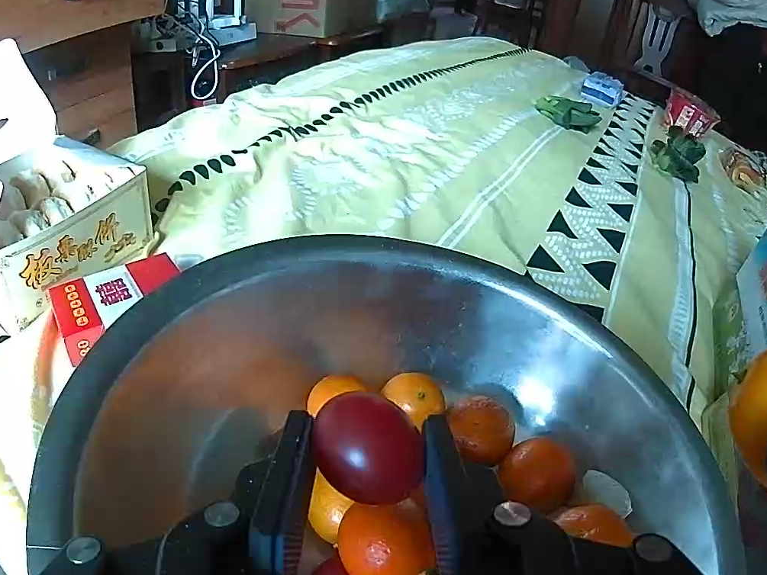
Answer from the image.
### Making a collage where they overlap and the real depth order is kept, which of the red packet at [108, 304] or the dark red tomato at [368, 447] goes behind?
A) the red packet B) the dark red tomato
A

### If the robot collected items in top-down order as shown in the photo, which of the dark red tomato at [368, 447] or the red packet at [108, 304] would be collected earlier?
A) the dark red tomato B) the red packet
B

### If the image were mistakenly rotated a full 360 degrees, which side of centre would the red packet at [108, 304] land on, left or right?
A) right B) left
B

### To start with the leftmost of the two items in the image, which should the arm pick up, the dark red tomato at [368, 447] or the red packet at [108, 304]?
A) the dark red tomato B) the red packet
B

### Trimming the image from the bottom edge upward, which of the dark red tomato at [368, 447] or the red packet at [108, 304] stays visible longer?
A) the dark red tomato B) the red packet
B

